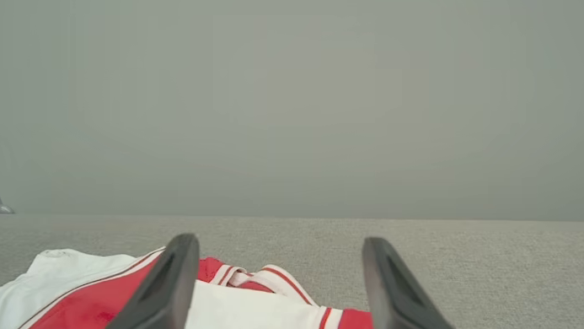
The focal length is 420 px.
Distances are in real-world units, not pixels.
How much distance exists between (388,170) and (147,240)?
0.374 meters

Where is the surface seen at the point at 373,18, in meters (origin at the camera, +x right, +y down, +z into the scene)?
(0.104, -0.185, 0.558)

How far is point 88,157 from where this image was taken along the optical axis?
28.27 inches

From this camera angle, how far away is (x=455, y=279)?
0.340 m

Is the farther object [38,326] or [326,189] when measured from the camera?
[326,189]

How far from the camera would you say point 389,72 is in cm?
58.1

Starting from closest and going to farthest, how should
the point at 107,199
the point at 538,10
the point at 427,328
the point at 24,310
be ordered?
the point at 427,328 → the point at 24,310 → the point at 538,10 → the point at 107,199

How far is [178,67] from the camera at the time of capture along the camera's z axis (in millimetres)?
626

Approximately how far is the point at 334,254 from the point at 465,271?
0.112m

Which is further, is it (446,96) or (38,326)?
(446,96)

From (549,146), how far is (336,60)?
31.4 centimetres

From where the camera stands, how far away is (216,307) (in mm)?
253

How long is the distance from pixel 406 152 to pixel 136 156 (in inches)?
17.34

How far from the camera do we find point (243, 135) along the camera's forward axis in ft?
2.133

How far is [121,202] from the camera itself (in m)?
0.744

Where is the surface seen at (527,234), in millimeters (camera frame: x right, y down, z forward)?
(234, 70, 418)

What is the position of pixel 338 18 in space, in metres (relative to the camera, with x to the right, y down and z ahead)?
(0.059, -0.188, 0.565)

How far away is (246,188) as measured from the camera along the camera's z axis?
686 mm

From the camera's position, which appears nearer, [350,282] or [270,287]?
[270,287]

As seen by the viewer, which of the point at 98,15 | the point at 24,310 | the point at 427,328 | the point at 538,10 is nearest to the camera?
the point at 427,328

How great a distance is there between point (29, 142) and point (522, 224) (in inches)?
30.91

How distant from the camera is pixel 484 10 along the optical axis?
0.536 m

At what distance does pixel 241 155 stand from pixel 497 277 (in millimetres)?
423
